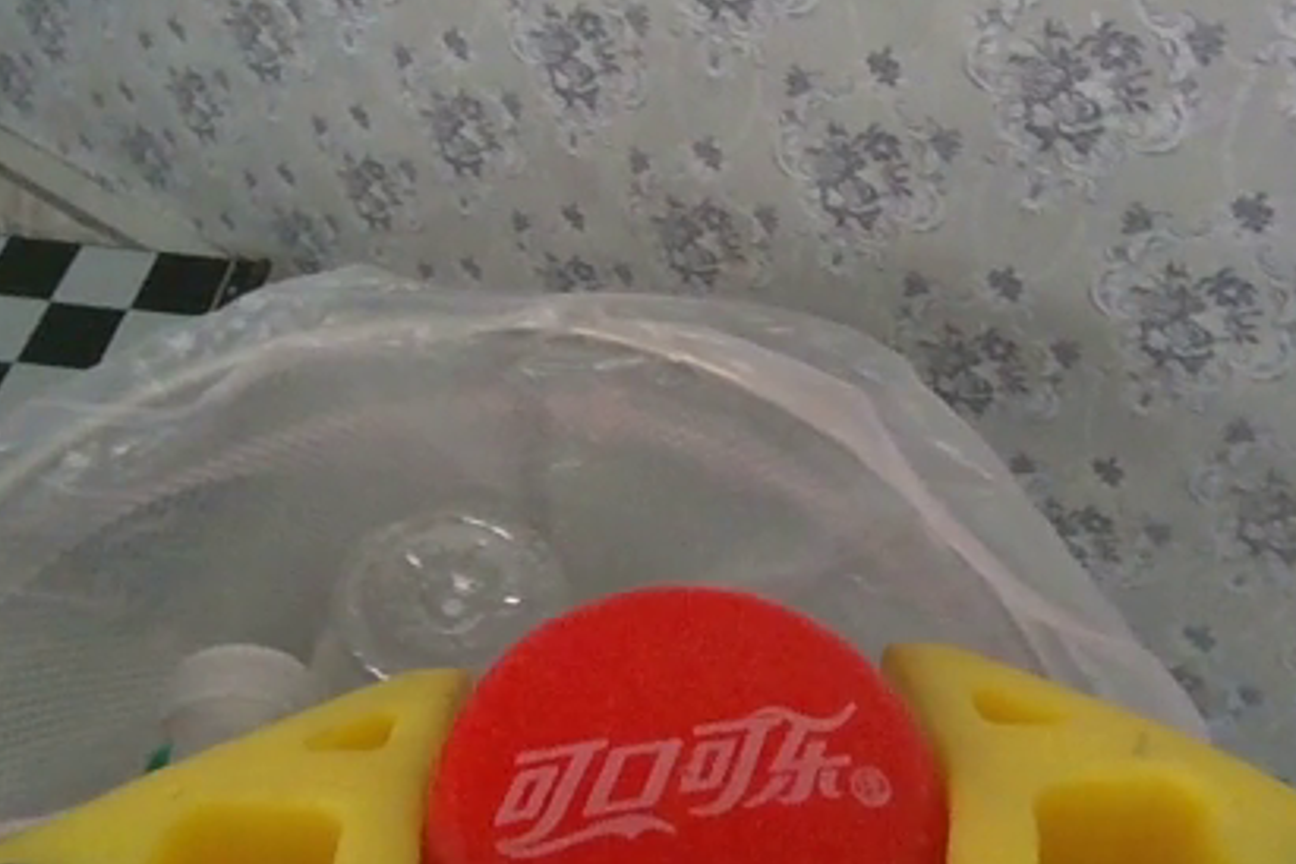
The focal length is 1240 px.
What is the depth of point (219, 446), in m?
0.284
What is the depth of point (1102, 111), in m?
0.356
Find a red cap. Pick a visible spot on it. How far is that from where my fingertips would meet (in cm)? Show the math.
Where the fingertips would meet: pixel (673, 732), depth ≈ 9.3 cm
Red cap: pixel (682, 802), depth ≈ 6.8 cm
Forward = object depth - fingertip depth = 6.8 - 9.3 = -2.5 cm
Right of the fingertips ≈ 0.0 cm
Down from the fingertips ≈ -0.6 cm
Straight-line distance = √(forward² + right² + down²) = √((-2.5)² + 0.0² + (-0.6)²) = 2.6 cm
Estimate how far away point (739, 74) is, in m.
0.422
